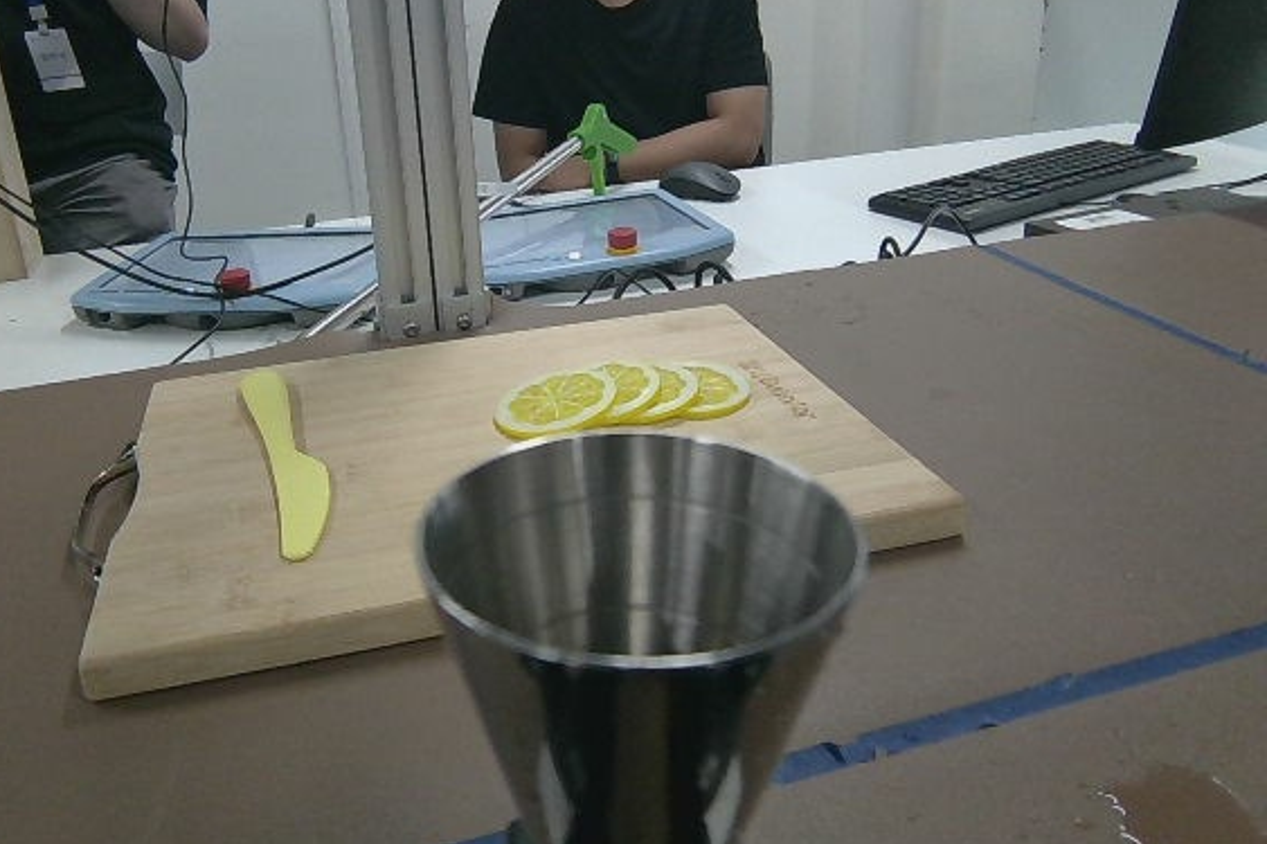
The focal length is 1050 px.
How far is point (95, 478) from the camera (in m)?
0.499
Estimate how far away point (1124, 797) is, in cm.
29.2
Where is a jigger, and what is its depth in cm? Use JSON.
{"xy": [640, 593], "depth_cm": 14.3}
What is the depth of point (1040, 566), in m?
0.396
